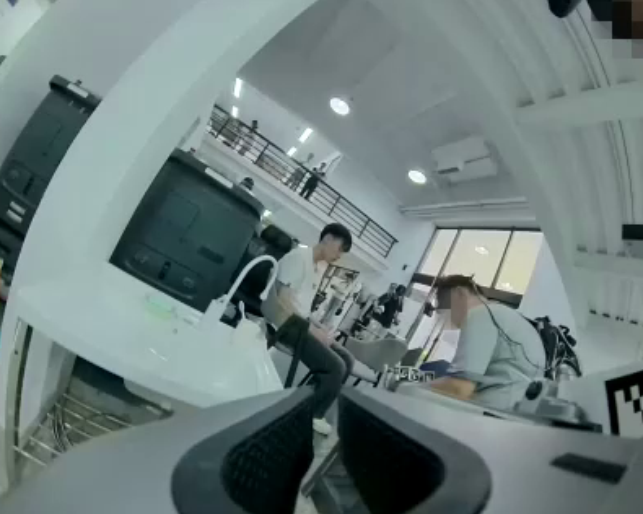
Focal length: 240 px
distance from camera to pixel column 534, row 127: 132 cm
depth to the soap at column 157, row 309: 72 cm
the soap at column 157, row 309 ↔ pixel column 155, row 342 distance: 18 cm
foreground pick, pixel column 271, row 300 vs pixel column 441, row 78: pixel column 271, row 300
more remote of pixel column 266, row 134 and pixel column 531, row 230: pixel column 266, row 134
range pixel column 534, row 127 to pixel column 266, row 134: 532 cm
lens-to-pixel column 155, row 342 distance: 58 cm
